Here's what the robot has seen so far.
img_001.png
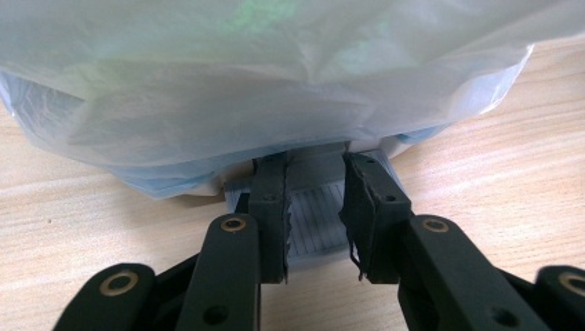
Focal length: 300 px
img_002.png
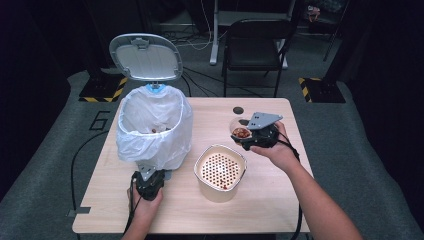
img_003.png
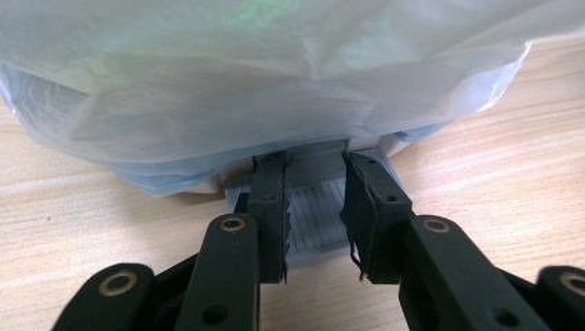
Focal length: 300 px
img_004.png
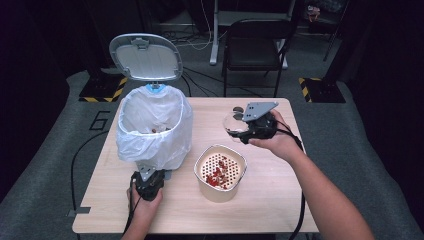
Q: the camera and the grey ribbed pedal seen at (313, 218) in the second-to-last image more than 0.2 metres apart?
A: no
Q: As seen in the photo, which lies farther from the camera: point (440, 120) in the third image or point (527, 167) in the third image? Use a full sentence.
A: Checking point (440, 120) in the third image against point (527, 167) in the third image, the farther from the camera turns out to be point (527, 167) in the third image.
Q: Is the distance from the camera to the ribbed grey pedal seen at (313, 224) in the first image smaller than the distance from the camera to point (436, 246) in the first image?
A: no
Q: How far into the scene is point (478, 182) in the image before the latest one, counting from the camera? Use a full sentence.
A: Point (478, 182) in the image before the latest one sits 0.144 metres from the camera.
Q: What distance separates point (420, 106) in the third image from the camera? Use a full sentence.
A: The distance between the lens and point (420, 106) in the third image is 0.086 metres.
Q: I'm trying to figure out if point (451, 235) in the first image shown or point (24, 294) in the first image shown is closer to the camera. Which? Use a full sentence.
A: Looking at point (451, 235) in the first image shown and point (24, 294) in the first image shown, the camera sits closer to point (451, 235) in the first image shown.
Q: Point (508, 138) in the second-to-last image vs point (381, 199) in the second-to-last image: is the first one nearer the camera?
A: no
